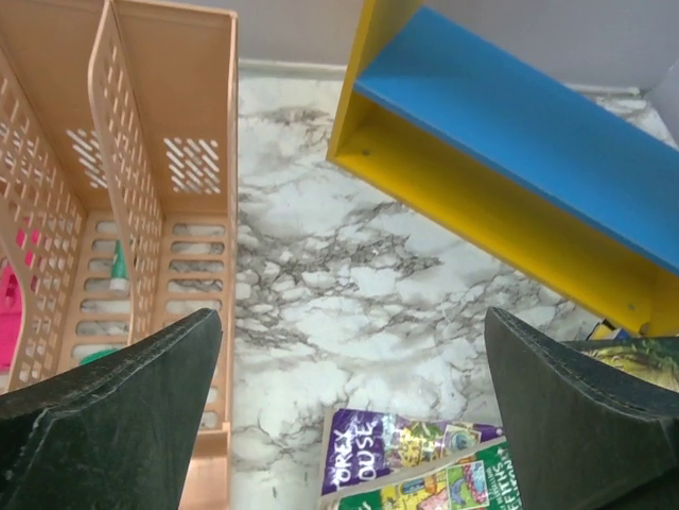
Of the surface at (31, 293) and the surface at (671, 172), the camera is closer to the surface at (31, 293).
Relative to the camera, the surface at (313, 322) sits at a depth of 52.3 cm.
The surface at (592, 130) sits 55.7 cm from the camera.
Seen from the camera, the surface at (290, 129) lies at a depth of 65.4 cm.
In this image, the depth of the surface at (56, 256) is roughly 45.0 cm.
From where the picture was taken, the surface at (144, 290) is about 44.4 cm away.
